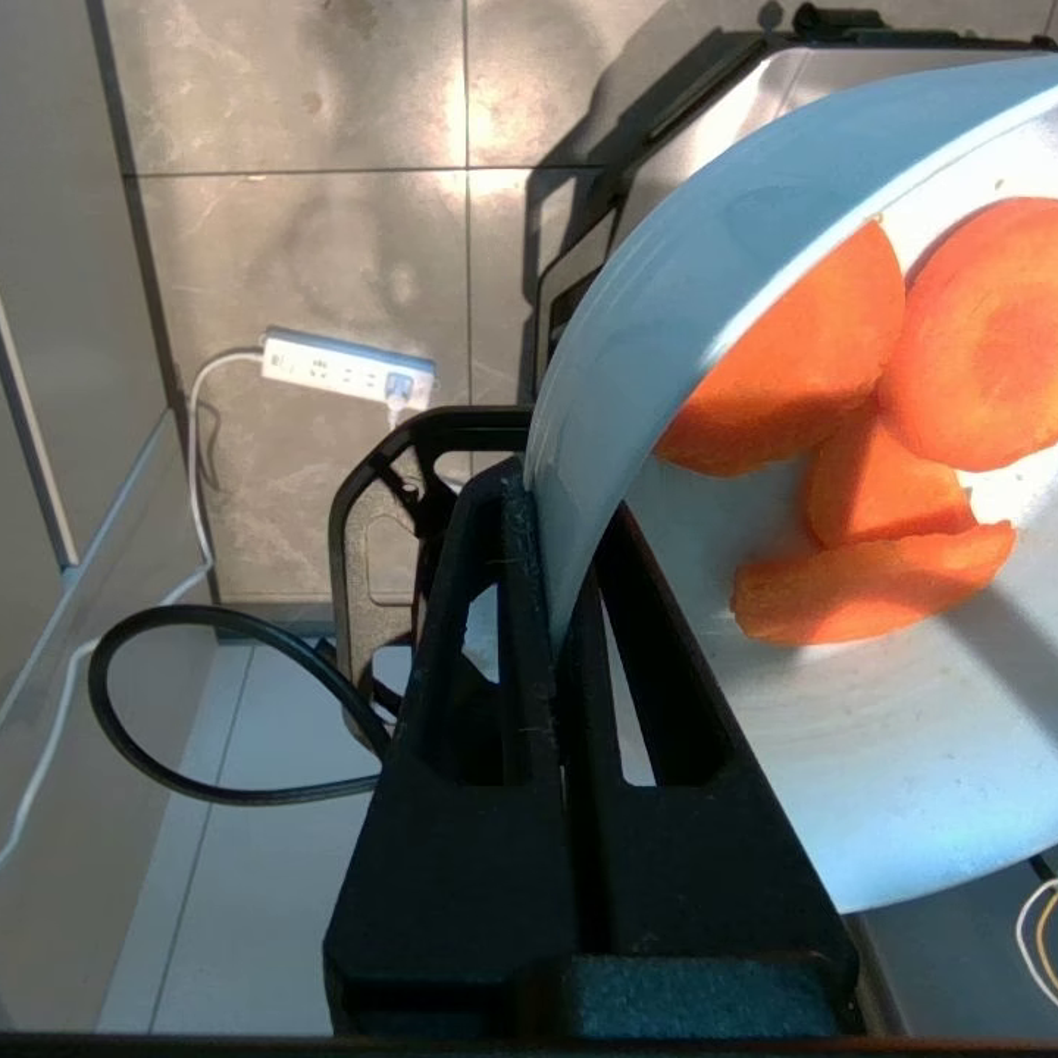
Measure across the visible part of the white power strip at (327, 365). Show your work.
Real span ≈ 20.9 cm
Endpoints: (263, 351), (432, 389)
Apparent span = √((432 − 263)² + (389 − 351)²) = 173 px
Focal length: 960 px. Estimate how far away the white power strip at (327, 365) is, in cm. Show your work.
Distance from the camera = focal length × real span / apparent span = 960 × 20.9 / 173 = 116.0 cm
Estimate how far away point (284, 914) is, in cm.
97.5
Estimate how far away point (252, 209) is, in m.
1.079
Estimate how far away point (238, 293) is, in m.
1.135
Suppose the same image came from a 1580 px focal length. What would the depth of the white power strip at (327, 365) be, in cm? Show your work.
Distance from the camera = focal length × real span / apparent span = 1580 × 20.9 / 173 = 190.9 cm
